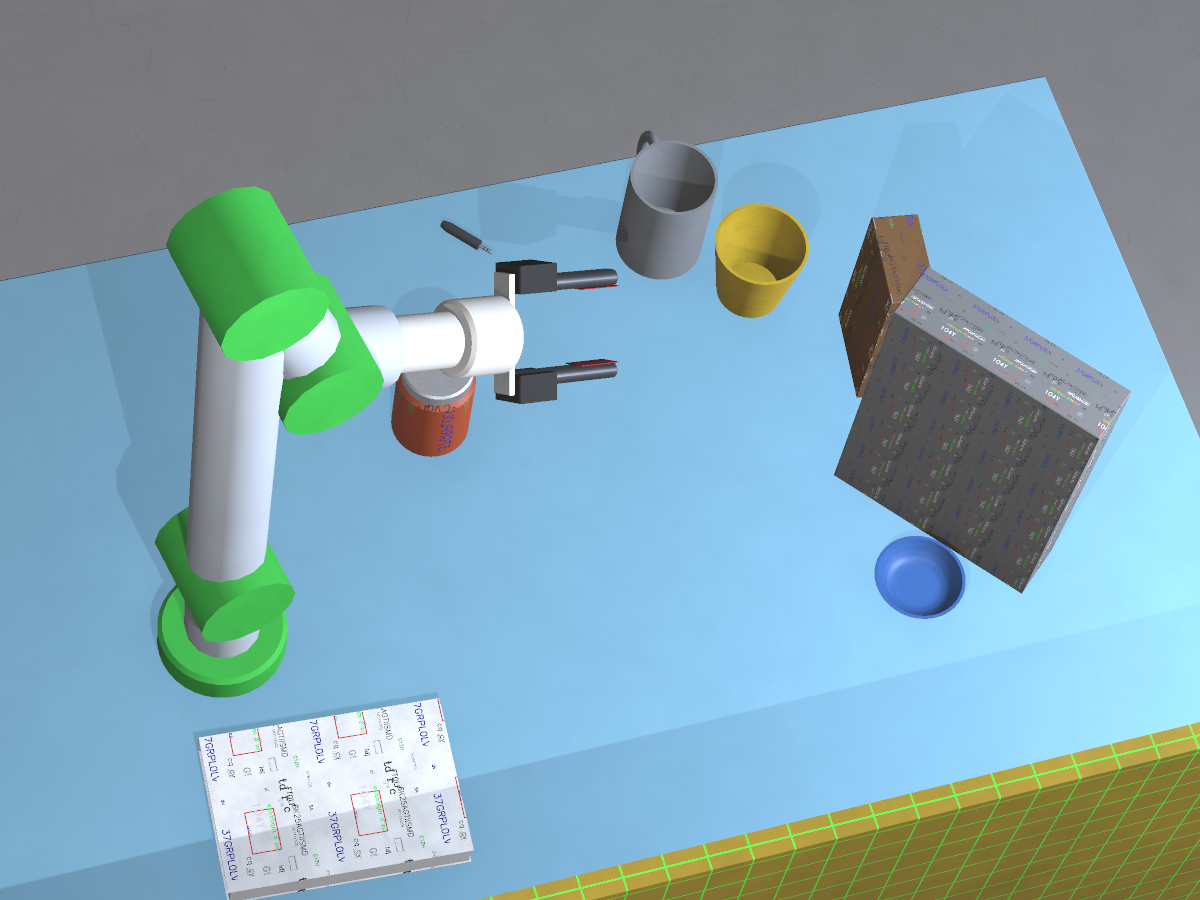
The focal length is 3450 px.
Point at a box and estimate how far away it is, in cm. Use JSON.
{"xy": [978, 429], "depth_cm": 298.3}
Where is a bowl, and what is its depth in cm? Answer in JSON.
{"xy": [920, 577], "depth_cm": 313.7}
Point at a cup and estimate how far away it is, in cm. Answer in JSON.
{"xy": [757, 258], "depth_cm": 327.2}
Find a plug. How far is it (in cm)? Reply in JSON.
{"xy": [463, 236], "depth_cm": 324.9}
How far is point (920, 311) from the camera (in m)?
2.926
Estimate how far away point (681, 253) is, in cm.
322.7
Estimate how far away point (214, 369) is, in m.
2.566
